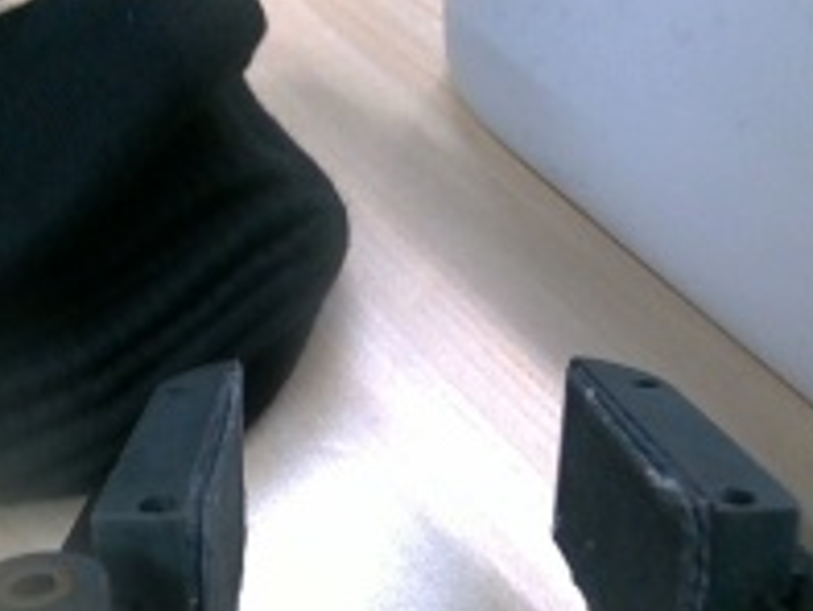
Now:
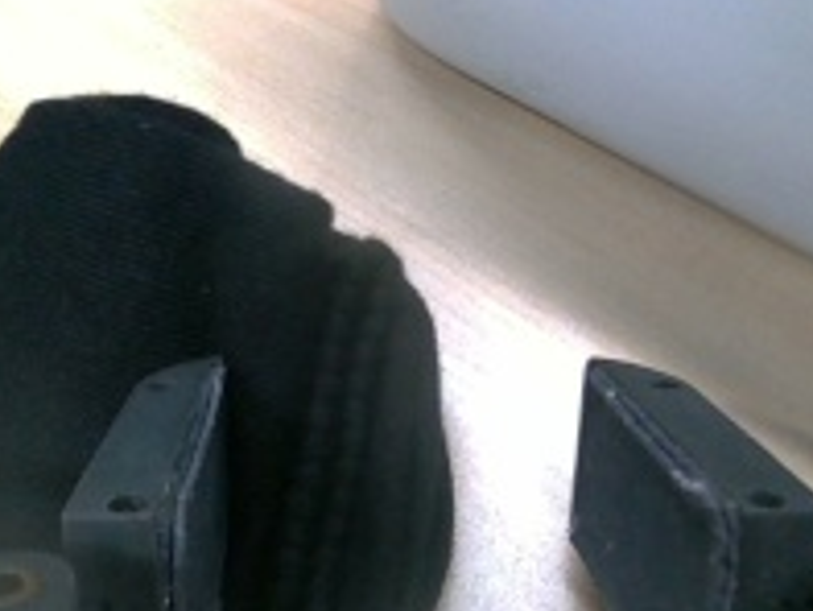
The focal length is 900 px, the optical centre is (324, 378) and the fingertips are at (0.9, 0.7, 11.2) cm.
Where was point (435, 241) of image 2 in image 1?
[462, 292]
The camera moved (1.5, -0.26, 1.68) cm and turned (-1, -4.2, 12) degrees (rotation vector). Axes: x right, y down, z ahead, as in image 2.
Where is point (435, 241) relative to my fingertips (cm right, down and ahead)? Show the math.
In image 1: (462, 292)
Lens distortion: small
Without the rotation = (462, 292) rotated by (1, 4.2, -12) degrees = (507, 241)
Parallax in x = 507 - 435 = 72 px
Pixels from centre = 507 - 324 = 183 px
Depth = (focal length × move right - pixels from centre × move ahead) / parallax = (900 × 1.5 - 183 × 1.68) / 72 = (1350 - 307.44) / 72 = 1042.56 / 72 = 14.5 cm
Right of the camera = (x - centre x) × depth / focal length = (435 - 324) × 14.5 / 900 = 1.8 cm
Down from the camera = (y - centre y) × depth / focal length = (241 - 378) × 14.5 / 900 = -2.2 cm
Offset = (right, down, depth) - fingertips = (1.8, -2.2, 14.5) - (0.9, 0.7, 11.2) = (0.9, -2.9, 3.3) cm
Would closing now pinch that exact spot? no
